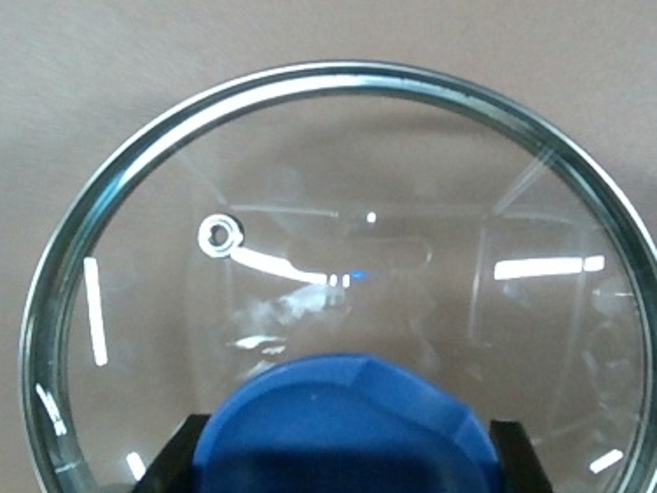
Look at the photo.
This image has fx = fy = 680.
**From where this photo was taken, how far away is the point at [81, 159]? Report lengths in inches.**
I'd say 10.1 in.

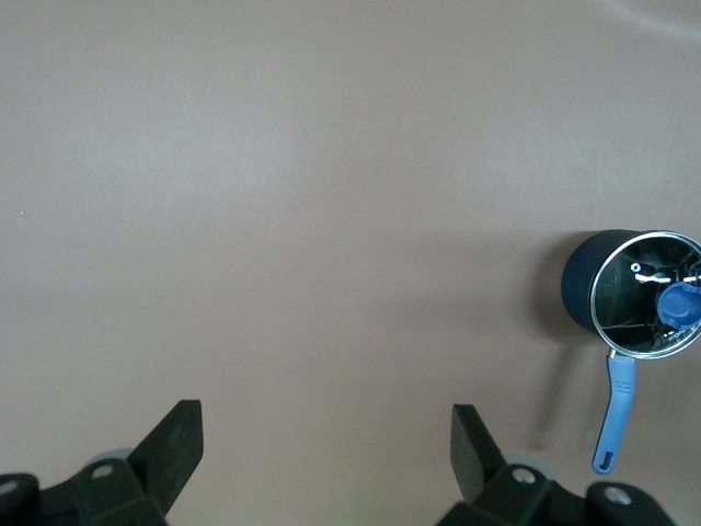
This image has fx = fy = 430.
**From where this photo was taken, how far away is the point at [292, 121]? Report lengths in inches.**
I'd say 23.1 in.

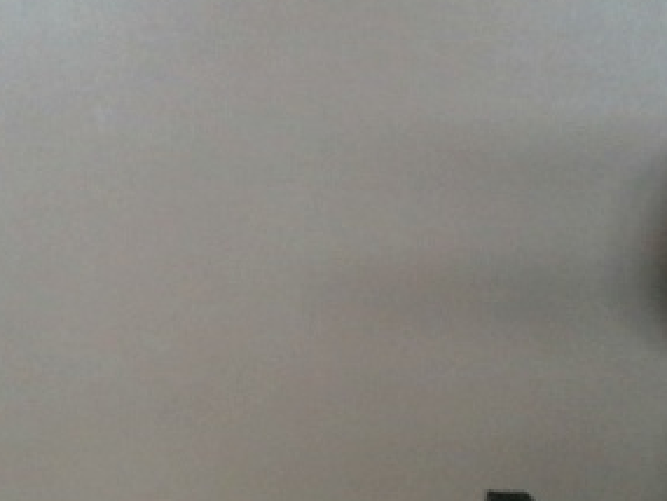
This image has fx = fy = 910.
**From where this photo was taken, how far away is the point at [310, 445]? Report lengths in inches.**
I'd say 26.1 in.

